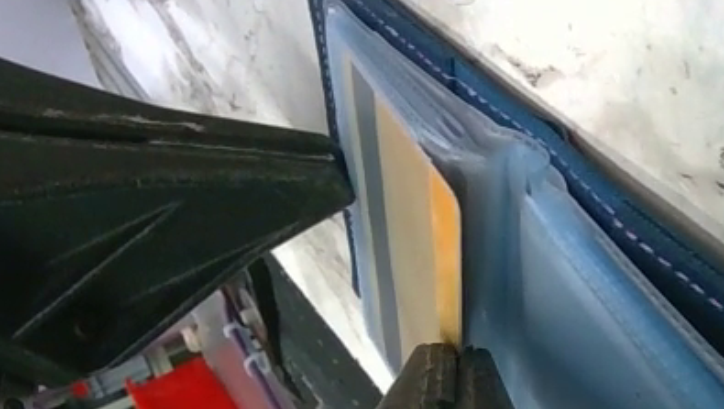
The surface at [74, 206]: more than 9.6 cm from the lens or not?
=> yes
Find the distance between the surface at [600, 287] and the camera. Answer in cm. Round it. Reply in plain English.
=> Relative to the camera, the surface at [600, 287] sits at a depth of 10 cm.
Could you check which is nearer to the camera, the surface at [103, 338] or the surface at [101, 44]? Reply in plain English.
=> Measured from the camera, the closer of the surface at [103, 338] and the surface at [101, 44] is the surface at [103, 338].
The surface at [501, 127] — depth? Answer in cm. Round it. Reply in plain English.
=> The camera sees the surface at [501, 127] at a depth of 13 cm.
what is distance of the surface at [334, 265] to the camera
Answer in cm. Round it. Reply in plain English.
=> From the viewpoint of this photo, the surface at [334, 265] is 27 cm away.
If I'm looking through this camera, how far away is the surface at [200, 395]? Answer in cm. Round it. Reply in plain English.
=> The surface at [200, 395] has a depth from the camera of 79 cm.
